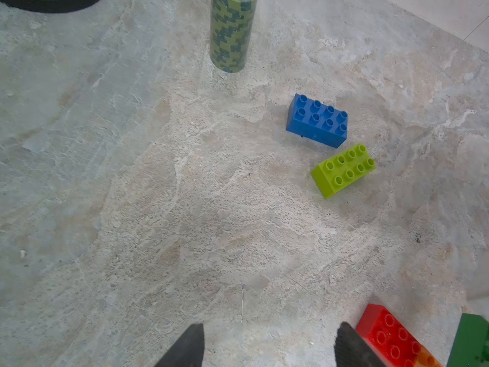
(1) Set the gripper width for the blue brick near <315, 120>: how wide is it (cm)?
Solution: 3.7
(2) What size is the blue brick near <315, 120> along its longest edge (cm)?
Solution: 6.4
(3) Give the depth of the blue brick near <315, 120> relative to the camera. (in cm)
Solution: 22.2
